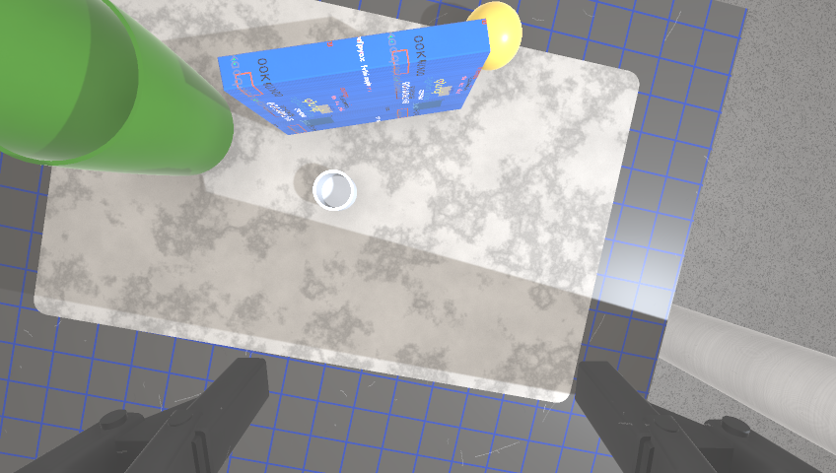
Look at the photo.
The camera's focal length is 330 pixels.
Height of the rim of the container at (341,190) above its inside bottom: 0.017 metres
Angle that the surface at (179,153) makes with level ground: 86°
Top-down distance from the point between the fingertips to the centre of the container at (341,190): 0.095 metres
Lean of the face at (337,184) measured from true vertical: 90°
